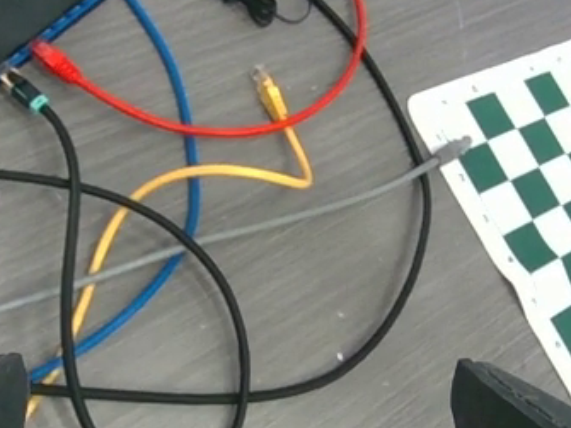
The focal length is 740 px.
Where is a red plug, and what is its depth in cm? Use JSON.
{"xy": [51, 57], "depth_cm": 47.0}
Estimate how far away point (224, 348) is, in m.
0.468
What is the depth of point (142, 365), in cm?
44.7
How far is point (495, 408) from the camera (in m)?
0.123
